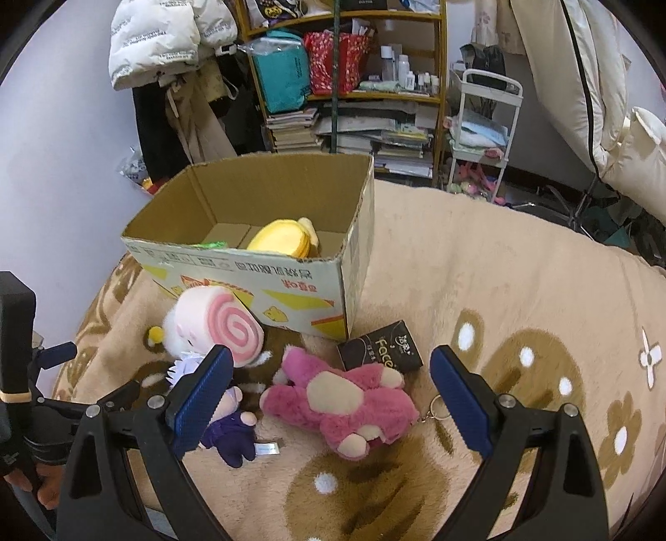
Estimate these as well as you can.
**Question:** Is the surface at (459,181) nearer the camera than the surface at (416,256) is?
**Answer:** No

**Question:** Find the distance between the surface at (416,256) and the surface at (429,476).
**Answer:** It comes to 23.6 centimeters.

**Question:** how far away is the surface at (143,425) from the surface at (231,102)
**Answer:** Somewhere around 117.6 centimeters.

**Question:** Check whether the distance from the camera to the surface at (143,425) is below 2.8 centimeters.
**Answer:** No

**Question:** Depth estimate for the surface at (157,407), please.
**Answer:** Roughly 6.1 centimeters.

